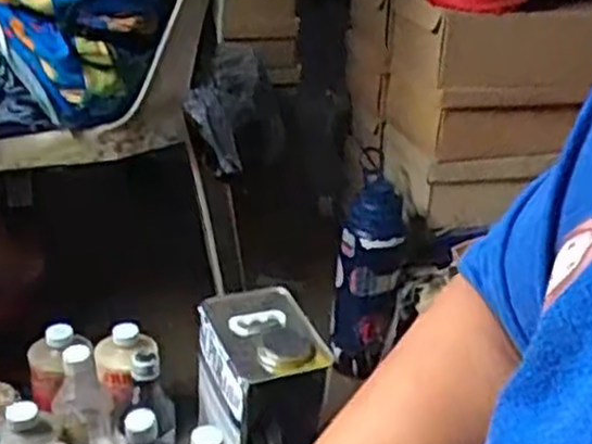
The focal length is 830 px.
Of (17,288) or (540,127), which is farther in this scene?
(17,288)

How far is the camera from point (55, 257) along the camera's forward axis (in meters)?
1.303

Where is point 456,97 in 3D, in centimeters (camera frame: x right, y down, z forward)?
(21.7, -16.9, 110.1)

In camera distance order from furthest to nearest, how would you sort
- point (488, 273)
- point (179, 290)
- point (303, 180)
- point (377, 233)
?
point (303, 180) → point (179, 290) → point (377, 233) → point (488, 273)

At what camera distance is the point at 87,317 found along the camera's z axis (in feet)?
4.635

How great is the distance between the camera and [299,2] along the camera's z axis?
84.40 inches

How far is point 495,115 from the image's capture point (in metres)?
1.139

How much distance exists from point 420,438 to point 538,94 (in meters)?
0.926

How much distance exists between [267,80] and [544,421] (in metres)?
1.877

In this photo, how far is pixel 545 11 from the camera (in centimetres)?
115.0

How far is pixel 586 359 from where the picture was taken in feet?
0.654

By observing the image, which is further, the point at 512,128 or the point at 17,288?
the point at 17,288

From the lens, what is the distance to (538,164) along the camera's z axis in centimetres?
120.5

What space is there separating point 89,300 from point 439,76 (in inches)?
27.17

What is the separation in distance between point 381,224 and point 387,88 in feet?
0.784

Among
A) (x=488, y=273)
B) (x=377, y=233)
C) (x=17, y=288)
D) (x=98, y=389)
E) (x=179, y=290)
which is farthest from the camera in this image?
(x=179, y=290)

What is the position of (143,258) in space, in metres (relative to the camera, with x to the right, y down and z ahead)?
(-0.252, 0.061, 1.396)

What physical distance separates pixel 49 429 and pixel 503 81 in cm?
73.2

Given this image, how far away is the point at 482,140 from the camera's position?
1153 mm

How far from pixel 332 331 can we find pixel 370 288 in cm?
8.5

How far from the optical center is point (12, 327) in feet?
4.387

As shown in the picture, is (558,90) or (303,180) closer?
(558,90)

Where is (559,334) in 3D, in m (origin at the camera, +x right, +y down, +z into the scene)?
(0.067, 0.028, 0.205)
